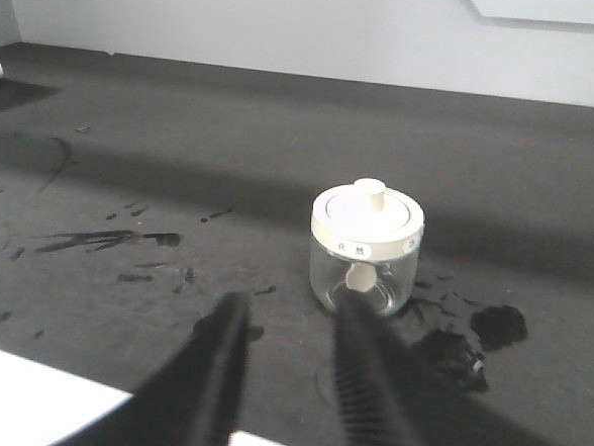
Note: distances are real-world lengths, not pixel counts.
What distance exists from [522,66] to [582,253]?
0.44 metres

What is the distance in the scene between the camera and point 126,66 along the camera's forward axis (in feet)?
3.17

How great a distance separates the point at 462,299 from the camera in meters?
0.41

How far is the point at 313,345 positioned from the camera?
1.202ft

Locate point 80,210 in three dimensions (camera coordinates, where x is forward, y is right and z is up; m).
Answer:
(0.511, -0.222, 0.013)

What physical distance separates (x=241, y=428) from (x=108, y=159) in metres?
0.42

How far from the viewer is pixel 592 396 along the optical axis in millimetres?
338

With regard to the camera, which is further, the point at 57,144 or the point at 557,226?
the point at 57,144

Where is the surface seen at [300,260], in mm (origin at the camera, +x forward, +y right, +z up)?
(449, 3, -34)

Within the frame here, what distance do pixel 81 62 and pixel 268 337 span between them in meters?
0.84

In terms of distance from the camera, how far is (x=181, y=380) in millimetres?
85

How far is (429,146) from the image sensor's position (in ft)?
2.18

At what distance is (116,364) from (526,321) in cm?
30.6

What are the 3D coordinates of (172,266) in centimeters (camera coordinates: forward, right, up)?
(43.7, -10.9, -3.8)

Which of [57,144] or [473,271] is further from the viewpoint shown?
[57,144]

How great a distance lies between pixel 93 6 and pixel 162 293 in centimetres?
84.4

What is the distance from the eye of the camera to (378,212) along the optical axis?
0.36 m

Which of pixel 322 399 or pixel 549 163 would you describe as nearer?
pixel 322 399

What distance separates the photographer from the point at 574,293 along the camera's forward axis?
0.42m

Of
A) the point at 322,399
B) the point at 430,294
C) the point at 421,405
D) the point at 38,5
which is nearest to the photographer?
the point at 421,405

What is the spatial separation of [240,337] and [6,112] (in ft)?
2.59

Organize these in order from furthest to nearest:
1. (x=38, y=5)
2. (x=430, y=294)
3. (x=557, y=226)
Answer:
(x=38, y=5) > (x=557, y=226) > (x=430, y=294)

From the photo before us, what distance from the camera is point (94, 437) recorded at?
0.07m
